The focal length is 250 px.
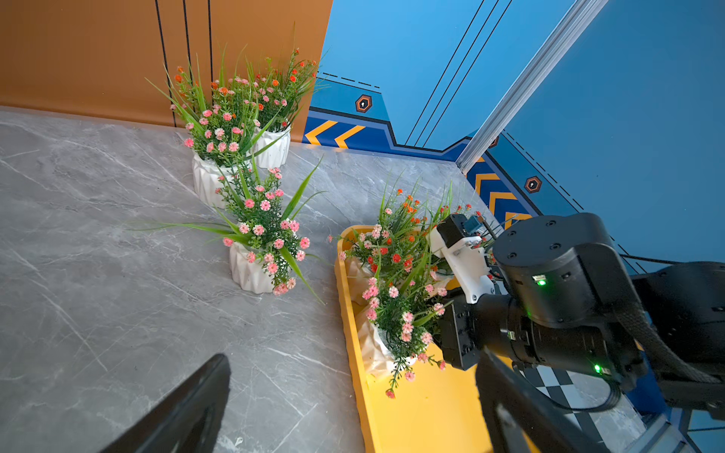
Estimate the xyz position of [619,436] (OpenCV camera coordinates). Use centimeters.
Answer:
(47.2, 35.7, 45.2)

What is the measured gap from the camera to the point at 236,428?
281 millimetres

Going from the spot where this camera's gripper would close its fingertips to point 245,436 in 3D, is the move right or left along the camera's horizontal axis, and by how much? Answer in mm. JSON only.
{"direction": "left", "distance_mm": 120}

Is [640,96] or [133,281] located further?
[640,96]

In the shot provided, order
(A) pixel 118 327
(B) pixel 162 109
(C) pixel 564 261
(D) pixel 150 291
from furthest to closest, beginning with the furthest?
(B) pixel 162 109 → (D) pixel 150 291 → (A) pixel 118 327 → (C) pixel 564 261

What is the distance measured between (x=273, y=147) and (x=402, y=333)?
0.400 metres

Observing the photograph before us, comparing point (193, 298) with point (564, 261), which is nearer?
point (564, 261)

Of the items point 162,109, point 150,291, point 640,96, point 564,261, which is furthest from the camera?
point 640,96

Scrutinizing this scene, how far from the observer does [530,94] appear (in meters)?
0.739

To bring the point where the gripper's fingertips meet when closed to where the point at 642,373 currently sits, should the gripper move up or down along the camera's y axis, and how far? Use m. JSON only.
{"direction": "down", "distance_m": 0.057}

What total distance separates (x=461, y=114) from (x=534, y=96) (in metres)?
0.198

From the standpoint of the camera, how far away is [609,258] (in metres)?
0.164

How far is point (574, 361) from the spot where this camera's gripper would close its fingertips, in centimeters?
21.0

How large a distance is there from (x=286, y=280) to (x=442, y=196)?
57.2 cm

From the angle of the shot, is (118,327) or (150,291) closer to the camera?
(118,327)

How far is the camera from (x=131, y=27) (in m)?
0.412

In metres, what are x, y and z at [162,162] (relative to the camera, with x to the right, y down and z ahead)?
(-0.345, -0.101, 0.455)

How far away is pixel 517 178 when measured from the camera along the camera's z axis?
779 millimetres

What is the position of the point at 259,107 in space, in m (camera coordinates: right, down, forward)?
(-0.166, -0.188, 0.442)

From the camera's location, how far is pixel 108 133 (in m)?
0.452

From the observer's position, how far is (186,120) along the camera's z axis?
1.077 feet

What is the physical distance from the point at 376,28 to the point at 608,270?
21.96 inches

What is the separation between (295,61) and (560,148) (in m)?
0.703

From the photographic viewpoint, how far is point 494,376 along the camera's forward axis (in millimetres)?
86

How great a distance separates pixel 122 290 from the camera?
31.8 centimetres

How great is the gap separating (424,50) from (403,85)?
8.3 centimetres

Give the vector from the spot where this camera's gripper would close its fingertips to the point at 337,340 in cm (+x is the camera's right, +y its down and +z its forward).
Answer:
(-2.6, 11.4, 28.1)
